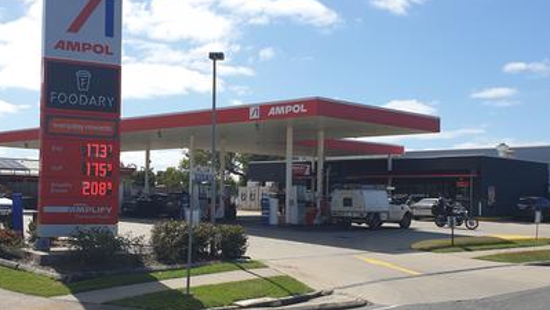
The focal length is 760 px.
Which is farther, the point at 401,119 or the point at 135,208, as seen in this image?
the point at 135,208

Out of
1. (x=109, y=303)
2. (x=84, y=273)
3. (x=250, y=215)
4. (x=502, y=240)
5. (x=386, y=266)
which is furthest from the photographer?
(x=250, y=215)

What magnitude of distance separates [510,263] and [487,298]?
868 centimetres

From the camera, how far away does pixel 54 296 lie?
1530 cm

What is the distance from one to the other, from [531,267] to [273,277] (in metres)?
9.55

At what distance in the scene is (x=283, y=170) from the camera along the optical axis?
2556 inches

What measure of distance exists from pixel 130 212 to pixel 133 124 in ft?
19.5

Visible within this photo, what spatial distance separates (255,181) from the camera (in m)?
69.7

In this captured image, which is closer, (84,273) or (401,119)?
(84,273)

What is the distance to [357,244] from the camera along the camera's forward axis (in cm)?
2843

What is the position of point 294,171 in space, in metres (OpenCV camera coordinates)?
(1.42, 1.23, 57.01)

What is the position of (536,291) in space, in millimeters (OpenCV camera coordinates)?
(5784, 3029, 17312)

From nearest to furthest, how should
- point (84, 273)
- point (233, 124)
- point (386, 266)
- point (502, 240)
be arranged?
point (84, 273), point (386, 266), point (502, 240), point (233, 124)

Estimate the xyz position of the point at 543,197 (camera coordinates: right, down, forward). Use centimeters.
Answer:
(1925, 310, 5643)

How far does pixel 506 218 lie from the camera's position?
176ft

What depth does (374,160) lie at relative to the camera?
5836 centimetres

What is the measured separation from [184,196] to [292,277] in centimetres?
2336

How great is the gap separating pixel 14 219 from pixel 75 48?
24.9ft

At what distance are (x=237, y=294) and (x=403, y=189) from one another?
42115mm

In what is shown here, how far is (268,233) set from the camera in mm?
32476

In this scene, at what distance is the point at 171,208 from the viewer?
42.1m

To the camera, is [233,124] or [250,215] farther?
[250,215]

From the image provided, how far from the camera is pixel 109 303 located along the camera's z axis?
578 inches
